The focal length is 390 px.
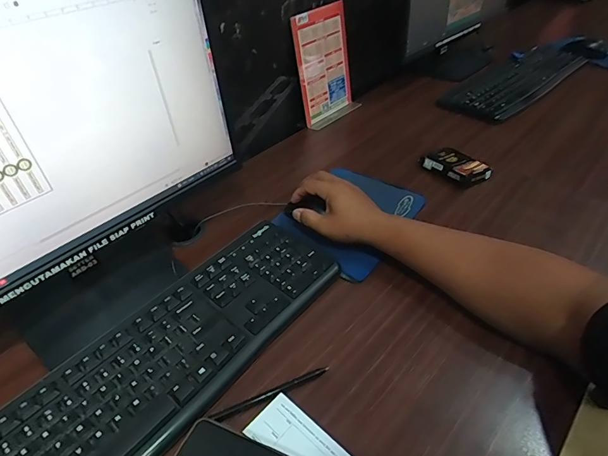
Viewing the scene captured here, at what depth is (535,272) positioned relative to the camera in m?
0.392

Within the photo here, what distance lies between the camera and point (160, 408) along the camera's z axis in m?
0.379

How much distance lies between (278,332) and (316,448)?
126 millimetres

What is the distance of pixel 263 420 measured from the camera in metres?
0.376

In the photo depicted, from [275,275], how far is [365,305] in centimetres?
11.8

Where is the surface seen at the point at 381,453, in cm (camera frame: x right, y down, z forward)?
(6.9, 20.2, 35.2)

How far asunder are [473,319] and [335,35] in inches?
24.77

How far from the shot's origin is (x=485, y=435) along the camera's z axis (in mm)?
360

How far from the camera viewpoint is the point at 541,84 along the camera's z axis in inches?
35.86

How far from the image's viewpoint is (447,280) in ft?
1.495

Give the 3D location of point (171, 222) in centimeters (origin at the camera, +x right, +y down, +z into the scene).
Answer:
(-20.0, -0.9, 59.4)

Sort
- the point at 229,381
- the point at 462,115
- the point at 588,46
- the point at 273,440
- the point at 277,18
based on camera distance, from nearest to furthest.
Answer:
the point at 273,440 → the point at 229,381 → the point at 277,18 → the point at 462,115 → the point at 588,46

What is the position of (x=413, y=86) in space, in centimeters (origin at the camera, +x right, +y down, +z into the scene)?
(27.2, -35.1, 97.6)

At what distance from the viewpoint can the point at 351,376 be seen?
408 mm

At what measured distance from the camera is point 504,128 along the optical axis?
0.843 metres

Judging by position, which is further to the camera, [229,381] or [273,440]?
[229,381]

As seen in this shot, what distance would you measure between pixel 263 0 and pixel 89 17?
36.4cm

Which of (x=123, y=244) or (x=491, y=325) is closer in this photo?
(x=491, y=325)

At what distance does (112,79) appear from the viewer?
413 millimetres

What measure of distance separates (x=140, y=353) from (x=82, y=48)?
314mm

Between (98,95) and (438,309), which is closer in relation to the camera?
(98,95)

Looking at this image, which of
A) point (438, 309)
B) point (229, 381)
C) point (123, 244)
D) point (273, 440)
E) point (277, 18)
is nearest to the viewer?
point (273, 440)

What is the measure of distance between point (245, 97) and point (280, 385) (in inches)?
20.24
